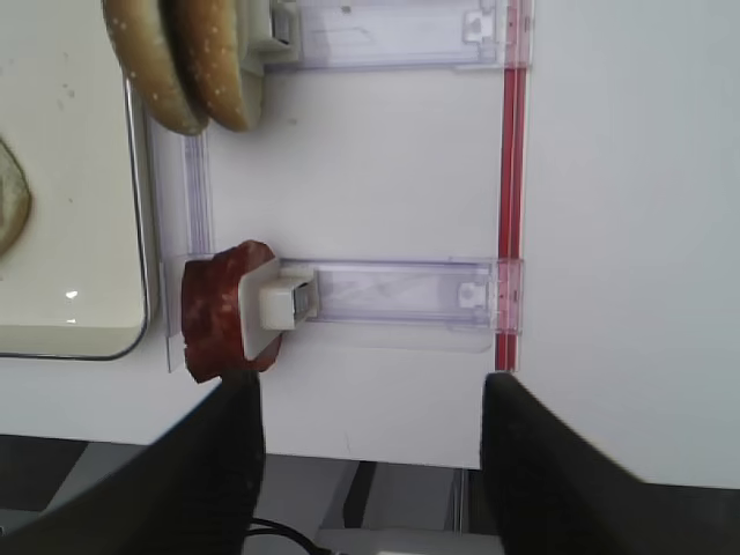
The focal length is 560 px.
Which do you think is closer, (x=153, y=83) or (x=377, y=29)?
(x=153, y=83)

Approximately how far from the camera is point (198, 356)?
26.0cm

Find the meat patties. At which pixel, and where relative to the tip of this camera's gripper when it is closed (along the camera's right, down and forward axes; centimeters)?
[214, 316], offset (-7.0, -0.8, 13.1)

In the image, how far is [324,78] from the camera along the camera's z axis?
28.2cm

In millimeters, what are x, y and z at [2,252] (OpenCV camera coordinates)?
(-208, -4, 320)

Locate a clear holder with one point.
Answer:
(382, 298)

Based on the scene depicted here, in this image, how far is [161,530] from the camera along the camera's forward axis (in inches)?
2.66

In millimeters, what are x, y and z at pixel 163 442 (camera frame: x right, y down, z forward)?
(-32, 28, 88)

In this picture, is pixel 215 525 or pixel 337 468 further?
pixel 337 468

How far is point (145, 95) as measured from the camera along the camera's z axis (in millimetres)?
216

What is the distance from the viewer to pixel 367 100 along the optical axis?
28.1 centimetres

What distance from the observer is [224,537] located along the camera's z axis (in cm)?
9.4

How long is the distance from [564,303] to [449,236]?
2.63 inches

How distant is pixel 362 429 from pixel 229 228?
0.433 feet

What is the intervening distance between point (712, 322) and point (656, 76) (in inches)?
4.73

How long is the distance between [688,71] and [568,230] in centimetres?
8.8

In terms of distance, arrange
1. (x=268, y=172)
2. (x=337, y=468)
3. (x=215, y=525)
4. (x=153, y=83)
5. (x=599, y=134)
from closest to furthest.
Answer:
(x=215, y=525) → (x=153, y=83) → (x=599, y=134) → (x=268, y=172) → (x=337, y=468)

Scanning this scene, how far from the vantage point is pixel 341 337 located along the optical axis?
1.000 feet

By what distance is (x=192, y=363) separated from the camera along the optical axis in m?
0.26
